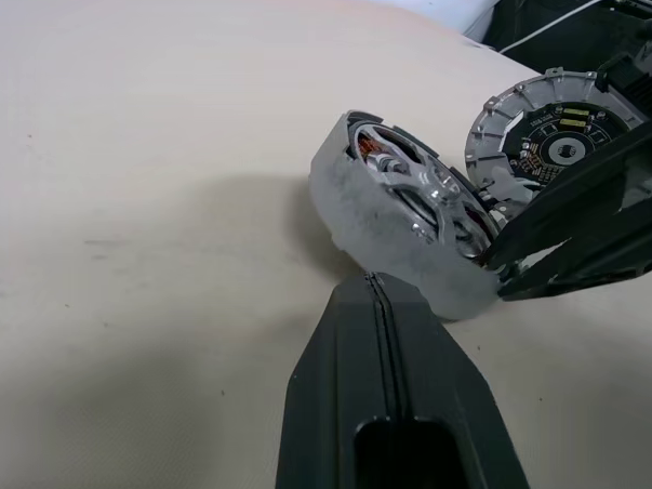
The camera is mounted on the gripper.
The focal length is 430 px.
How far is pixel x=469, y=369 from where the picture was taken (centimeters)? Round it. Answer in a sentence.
Pixel x=469, y=369 is at a depth of 7 cm.
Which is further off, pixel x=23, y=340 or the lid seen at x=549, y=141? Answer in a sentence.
Between pixel x=23, y=340 and the lid seen at x=549, y=141, the one lying at greater depth is the lid seen at x=549, y=141.
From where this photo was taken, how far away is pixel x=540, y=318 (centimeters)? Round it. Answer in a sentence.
Relative to the camera, pixel x=540, y=318 sits at a depth of 18 cm.
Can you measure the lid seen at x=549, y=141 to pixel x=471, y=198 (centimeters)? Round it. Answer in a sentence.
The lid seen at x=549, y=141 and pixel x=471, y=198 sit about 5 cm from each other.
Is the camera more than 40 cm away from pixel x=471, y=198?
Nope
